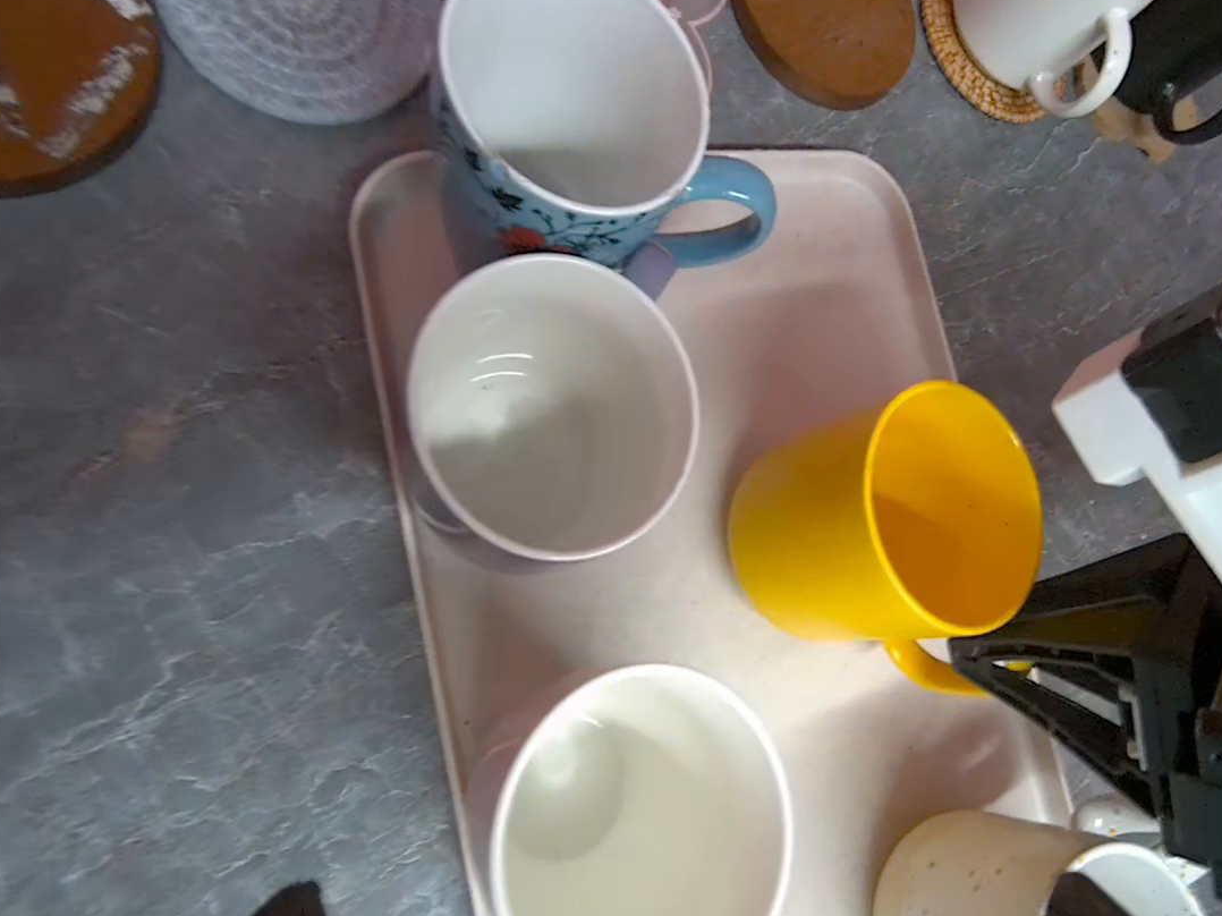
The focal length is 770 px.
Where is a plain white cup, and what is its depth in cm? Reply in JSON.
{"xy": [634, 823], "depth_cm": 27.9}
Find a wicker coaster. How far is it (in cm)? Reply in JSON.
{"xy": [996, 101], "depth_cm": 44.8}
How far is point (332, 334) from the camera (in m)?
0.289
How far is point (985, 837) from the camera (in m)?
0.290
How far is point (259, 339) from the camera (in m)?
0.279
